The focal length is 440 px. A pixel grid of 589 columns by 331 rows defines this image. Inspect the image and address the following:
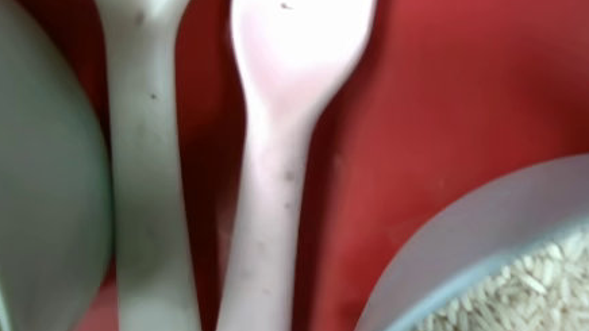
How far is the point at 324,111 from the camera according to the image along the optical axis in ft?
0.29

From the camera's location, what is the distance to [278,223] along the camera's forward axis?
91 mm

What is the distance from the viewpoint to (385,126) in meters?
0.09

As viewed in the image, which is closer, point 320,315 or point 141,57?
point 141,57

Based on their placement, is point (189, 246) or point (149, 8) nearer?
point (149, 8)

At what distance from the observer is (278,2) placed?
0.259ft

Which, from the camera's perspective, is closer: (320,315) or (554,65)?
(554,65)

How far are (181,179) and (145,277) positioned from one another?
0.079ft

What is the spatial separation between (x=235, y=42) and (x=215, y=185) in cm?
3.2

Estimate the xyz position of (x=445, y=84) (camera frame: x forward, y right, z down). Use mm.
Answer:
(83, 29, -16)

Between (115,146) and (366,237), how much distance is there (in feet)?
0.18

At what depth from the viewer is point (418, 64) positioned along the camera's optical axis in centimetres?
8.3

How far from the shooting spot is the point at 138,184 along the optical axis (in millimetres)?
93

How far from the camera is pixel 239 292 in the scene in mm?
99

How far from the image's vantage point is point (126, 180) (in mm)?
93

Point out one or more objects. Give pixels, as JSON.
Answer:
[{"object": "light blue bowl", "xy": [542, 201]}]

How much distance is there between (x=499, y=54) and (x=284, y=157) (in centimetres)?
4.5

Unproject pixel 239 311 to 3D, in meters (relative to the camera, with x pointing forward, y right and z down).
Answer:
(0.101, -0.012, 0.034)
